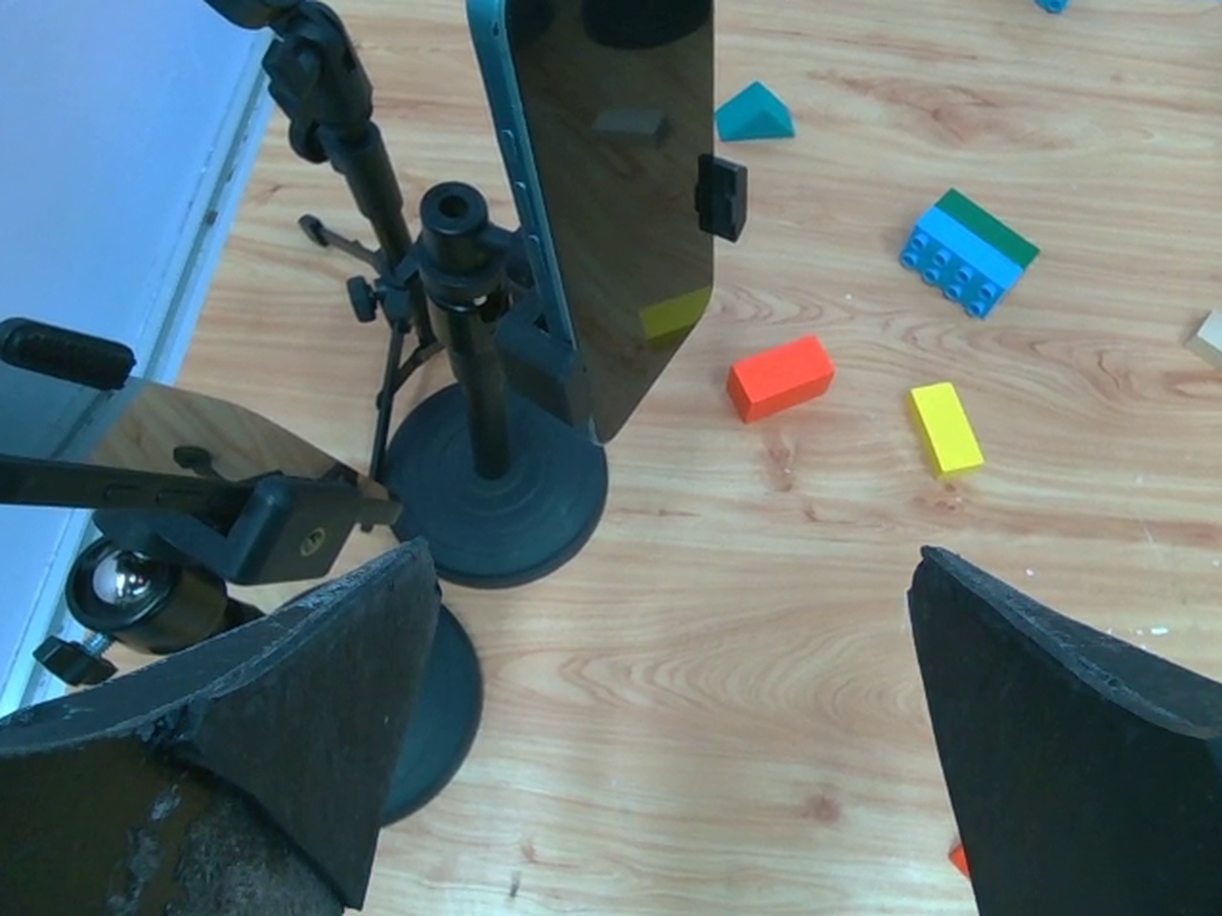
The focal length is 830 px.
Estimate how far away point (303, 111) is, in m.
0.282
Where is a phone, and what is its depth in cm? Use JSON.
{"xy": [595, 64], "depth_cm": 15.8}
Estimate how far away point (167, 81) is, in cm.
47.9
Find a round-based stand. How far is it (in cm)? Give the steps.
Pixel: (505, 528)
Edge pixels: (393, 436), (581, 546)
Size in pixels = sqrt((581 - 393)^2 + (546 - 436)^2) = 218 px
Physical size ≈ 11.0 cm
Depth = focal length * physical size / size in pixels = 830 * 11.0 / 218 = 41.9 cm
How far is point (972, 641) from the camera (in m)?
0.119
